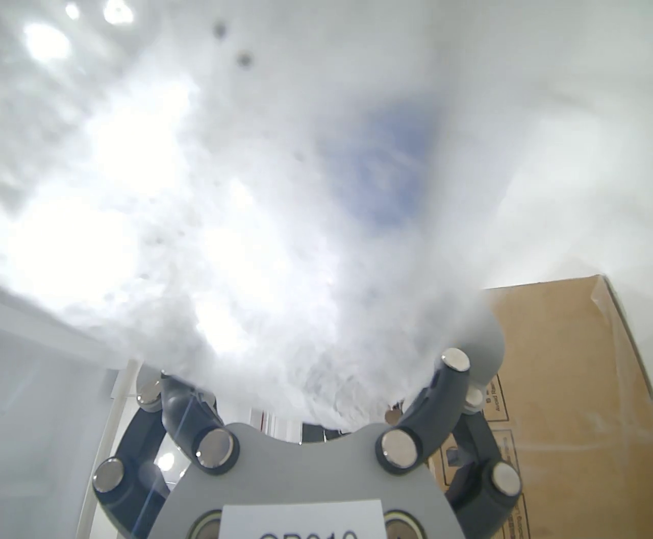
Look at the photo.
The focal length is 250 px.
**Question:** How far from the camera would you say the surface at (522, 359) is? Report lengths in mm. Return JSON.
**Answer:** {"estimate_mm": 170}

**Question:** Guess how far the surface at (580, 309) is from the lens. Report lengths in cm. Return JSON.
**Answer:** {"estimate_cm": 17.1}

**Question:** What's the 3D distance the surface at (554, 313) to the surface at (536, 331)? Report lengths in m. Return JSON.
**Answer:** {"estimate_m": 0.021}

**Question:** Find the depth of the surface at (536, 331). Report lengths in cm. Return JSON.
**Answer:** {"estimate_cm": 17.4}

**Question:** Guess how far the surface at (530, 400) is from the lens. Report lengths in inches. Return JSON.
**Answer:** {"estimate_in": 6.3}

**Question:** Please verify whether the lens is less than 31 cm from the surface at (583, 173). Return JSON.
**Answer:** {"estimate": true}

